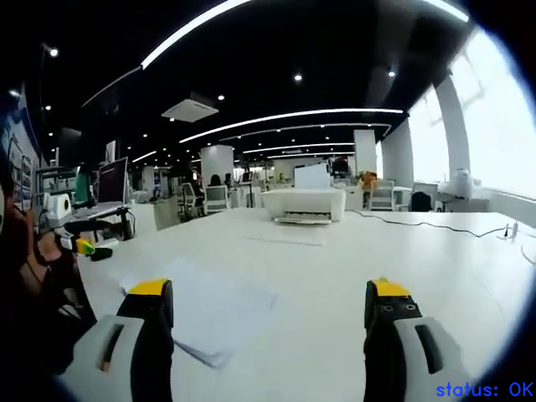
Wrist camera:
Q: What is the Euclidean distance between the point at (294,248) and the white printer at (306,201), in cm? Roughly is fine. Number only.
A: 38
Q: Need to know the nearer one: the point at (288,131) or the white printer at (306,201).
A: white printer at (306,201)
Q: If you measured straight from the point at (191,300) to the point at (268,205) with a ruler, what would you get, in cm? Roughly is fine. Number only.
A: 68
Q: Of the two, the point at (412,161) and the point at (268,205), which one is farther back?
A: point at (412,161)
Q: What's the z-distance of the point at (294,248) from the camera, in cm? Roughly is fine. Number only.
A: 53
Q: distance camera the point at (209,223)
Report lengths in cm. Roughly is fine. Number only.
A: 90
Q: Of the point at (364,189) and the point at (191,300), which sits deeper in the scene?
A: point at (364,189)
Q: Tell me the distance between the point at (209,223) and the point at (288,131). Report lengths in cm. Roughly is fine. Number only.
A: 504
